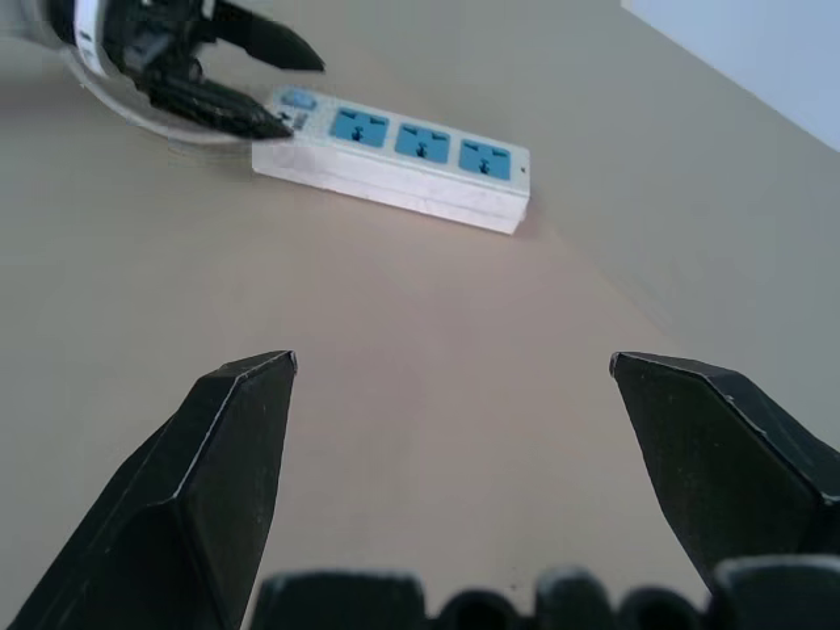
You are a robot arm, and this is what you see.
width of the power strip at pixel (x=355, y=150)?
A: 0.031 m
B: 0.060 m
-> B
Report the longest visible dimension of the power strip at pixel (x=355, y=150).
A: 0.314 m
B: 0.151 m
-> B
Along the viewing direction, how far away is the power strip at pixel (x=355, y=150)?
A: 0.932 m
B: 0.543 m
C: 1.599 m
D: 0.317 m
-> D
